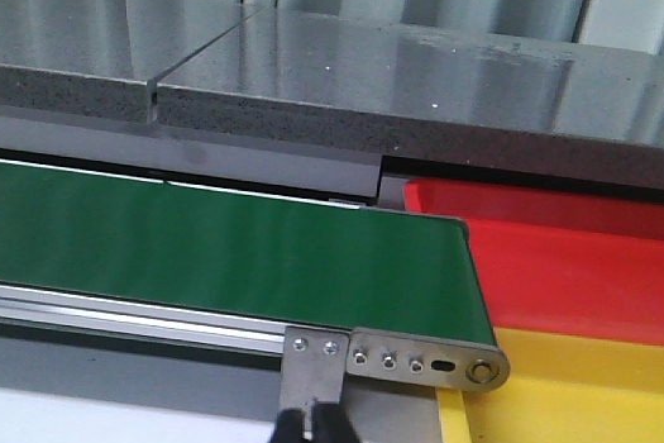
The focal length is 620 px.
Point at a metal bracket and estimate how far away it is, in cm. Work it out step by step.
Position in the image: (313, 366)
Opposite edges: (282, 377), (341, 382)
Span in the image = sqrt((341 - 282)^2 + (382 - 377)^2) = 59 px
Actual span: about 3.2 cm
Depth = focal length * actual span / span in the image = 620 * 3.2 / 59 = 33.6 cm
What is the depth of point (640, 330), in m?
0.40
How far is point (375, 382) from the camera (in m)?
0.39
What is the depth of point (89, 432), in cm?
33.5
